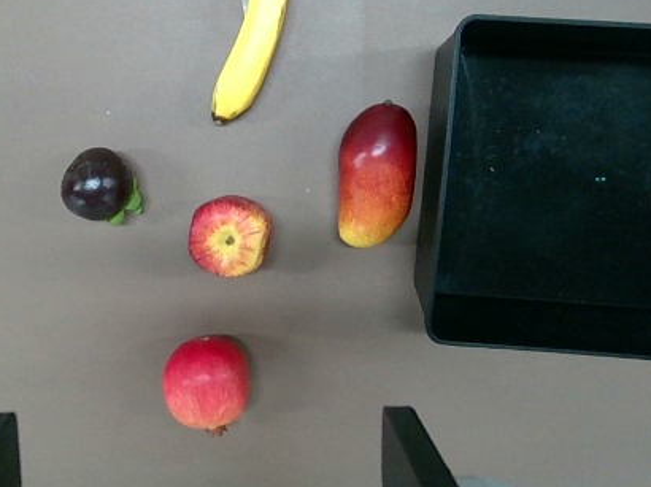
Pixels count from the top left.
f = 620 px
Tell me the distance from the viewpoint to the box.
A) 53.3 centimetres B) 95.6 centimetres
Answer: A
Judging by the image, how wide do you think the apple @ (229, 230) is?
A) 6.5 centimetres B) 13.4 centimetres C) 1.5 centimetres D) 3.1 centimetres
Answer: A
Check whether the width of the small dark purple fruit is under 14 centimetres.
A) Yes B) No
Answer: A
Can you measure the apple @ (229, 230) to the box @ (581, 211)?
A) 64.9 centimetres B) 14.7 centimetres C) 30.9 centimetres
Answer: C
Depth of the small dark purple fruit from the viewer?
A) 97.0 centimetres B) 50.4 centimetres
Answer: B
